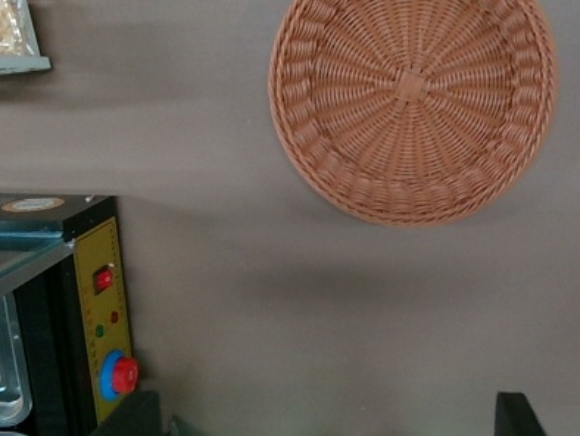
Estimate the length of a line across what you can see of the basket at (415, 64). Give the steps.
Physical size ≈ 28.9 cm
Edge pixels: (270, 78), (555, 78)
Apparent size = 555 − 270 = 285 px
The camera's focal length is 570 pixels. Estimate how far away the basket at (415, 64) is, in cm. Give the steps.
Distance = focal length × physical size ÷ apparent size = 570 × 28.9 ÷ 285 = 57.8 cm
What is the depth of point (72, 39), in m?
0.636
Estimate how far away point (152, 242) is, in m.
0.698
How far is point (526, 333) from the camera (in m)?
0.713
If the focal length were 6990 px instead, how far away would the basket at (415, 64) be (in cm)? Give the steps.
Distance = focal length × physical size ÷ apparent size = 6990 × 28.9 ÷ 285 = 708.8 cm
